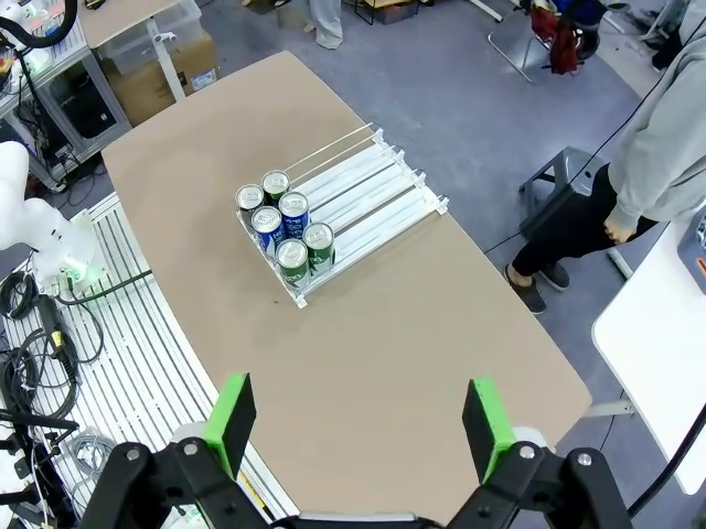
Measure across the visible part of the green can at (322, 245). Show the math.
Physical span ≈ 4.4 cm
Opposite edges: (308, 250), (333, 243)
Span in the image = √((333 - 308)² + (250 - 243)²) = 26 px
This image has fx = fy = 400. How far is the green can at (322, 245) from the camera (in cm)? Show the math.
Distance = focal length × physical span / span in the image = 400 × 4.4 / 26 = 67.7 cm
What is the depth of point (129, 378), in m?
0.815
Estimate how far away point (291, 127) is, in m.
0.905
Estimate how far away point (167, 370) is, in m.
0.830
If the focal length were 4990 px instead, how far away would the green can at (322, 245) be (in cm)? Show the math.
Distance = focal length × physical span / span in the image = 4990 × 4.4 / 26 = 844.5 cm
